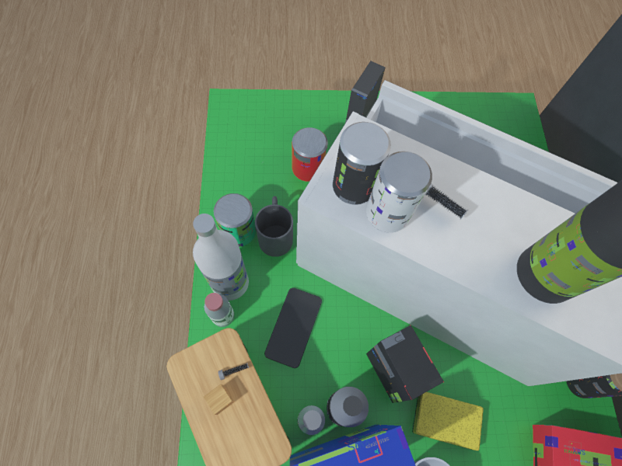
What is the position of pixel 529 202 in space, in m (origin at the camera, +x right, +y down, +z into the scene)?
(0.335, -0.047, 0.691)

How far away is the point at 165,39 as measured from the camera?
217.9 centimetres

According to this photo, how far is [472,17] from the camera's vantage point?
231.8 cm

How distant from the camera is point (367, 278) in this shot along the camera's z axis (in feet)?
2.63

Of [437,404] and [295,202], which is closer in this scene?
[437,404]

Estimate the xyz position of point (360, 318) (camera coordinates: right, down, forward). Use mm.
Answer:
(99, 172, 906)

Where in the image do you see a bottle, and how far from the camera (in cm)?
(219, 259), 71.9 cm

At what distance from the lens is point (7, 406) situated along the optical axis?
1.53m

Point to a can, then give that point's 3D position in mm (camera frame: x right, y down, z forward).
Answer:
[398, 191], at (107, -51, 552)

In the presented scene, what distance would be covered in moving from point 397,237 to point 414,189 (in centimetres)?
12.3

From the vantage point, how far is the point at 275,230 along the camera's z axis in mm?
968

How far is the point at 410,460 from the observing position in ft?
2.04

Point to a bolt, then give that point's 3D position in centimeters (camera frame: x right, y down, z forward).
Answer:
(232, 370), at (-12.4, 21.7, 70.9)

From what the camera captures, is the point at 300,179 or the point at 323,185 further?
the point at 300,179

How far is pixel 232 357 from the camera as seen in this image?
728 mm

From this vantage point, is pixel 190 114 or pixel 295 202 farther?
pixel 190 114

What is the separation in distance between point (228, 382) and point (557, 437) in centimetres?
56.7

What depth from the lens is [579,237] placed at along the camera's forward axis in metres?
0.51

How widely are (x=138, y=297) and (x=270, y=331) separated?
0.99 m

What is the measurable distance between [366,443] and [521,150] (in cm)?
52.5
